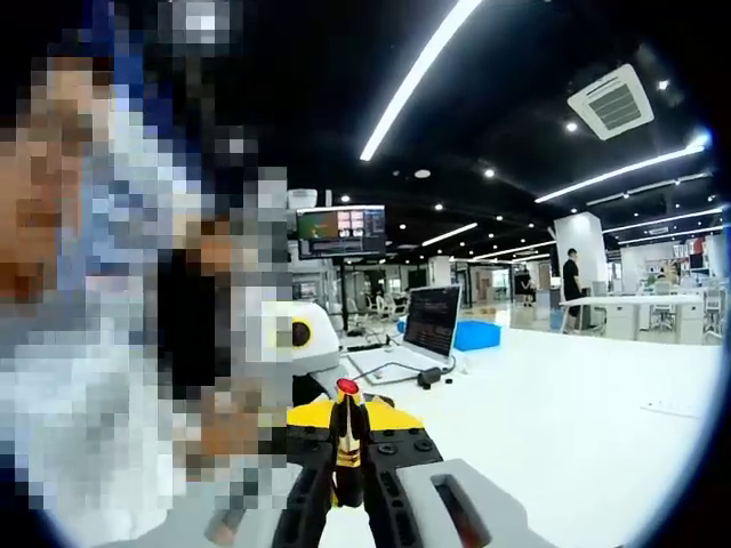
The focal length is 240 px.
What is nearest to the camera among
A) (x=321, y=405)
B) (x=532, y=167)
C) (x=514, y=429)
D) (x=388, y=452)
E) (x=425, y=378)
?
(x=388, y=452)

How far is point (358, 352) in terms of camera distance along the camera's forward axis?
3.226ft

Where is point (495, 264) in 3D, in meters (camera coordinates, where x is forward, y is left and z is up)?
(4.939, -3.276, 0.513)

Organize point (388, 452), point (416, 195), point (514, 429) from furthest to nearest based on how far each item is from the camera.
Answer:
point (416, 195), point (514, 429), point (388, 452)

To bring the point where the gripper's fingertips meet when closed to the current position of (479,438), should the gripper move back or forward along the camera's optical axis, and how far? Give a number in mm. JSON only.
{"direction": "forward", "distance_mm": 177}

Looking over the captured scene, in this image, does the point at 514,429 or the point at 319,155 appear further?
the point at 319,155

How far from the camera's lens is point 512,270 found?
15.870ft

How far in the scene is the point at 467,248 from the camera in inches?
196.46

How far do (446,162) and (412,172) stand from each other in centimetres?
53.3

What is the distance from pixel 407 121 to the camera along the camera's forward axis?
7.121 feet

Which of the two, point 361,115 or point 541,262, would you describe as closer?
point 361,115

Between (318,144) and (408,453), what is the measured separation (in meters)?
3.099

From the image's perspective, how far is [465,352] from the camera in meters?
0.860

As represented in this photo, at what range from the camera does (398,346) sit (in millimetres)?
1048

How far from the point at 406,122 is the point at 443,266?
3423 millimetres

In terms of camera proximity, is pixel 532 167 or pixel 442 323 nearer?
pixel 442 323

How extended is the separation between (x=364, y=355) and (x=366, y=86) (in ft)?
7.429

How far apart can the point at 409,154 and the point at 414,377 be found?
2994 millimetres

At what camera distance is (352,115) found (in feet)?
6.886

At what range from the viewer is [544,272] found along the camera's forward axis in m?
4.546

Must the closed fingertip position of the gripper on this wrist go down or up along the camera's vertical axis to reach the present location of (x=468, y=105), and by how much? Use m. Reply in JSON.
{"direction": "up", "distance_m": 1.930}

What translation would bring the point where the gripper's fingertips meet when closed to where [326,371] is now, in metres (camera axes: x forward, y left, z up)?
(0.087, 0.038, -0.024)

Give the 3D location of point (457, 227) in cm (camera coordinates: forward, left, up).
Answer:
(491.0, -228.1, 130.0)

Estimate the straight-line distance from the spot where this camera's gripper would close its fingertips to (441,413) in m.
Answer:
0.393

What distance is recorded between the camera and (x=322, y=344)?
0.213 m

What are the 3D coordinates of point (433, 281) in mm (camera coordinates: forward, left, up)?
(4916, -1663, 101)

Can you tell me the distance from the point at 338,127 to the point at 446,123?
1.221 metres
